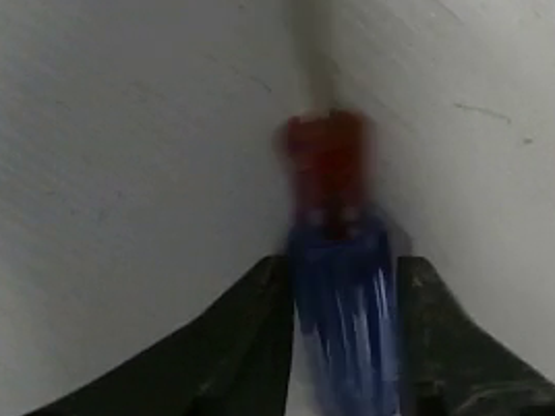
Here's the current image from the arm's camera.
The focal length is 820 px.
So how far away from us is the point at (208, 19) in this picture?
4.9in
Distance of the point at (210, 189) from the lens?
5.5in
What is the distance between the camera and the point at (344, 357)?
5.9in
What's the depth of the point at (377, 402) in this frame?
6.2in
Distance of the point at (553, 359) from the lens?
6.5in
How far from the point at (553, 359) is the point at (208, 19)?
3.9in
